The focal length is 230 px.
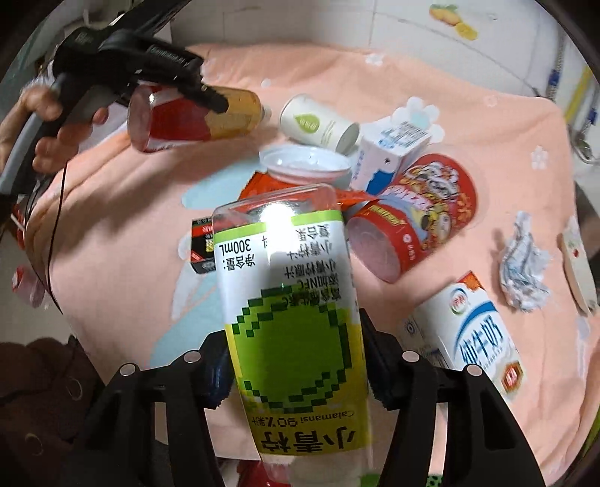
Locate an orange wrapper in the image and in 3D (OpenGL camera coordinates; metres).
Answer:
(259,185), at (-0.036, 0.063, -0.199)

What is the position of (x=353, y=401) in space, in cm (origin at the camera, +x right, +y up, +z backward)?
(2.0, -5.4, -7.1)

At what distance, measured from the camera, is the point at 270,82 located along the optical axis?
1.247ft

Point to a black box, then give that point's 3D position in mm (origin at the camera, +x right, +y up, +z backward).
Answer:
(200, 244), at (-76, 8, -166)

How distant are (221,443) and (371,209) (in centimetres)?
18.8

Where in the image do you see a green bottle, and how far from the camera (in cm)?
(296, 318), 7.6 cm

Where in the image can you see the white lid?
[303,165]

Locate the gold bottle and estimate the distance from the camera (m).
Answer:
(195, 116), 0.153 m

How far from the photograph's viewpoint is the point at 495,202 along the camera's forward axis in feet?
0.833

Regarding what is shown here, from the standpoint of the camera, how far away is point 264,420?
0.072 meters

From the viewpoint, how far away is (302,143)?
285mm

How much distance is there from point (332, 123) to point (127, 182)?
0.272m

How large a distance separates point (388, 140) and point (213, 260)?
185mm

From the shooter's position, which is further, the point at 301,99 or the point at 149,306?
the point at 301,99

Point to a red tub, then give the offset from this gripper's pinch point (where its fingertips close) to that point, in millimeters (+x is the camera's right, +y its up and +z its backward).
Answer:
(412,217), offset (73, 61, -8)

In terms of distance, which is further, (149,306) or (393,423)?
(149,306)

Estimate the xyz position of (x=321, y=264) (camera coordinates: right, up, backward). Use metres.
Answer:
(0.008, -0.003, -0.078)

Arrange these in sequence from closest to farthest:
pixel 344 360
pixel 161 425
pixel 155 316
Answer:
pixel 344 360
pixel 161 425
pixel 155 316

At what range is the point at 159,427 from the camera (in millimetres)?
105

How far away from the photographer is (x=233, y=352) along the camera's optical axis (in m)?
0.077

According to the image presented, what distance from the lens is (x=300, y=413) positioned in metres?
0.071

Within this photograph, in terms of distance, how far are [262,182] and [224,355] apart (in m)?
0.161

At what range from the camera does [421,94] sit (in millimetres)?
299
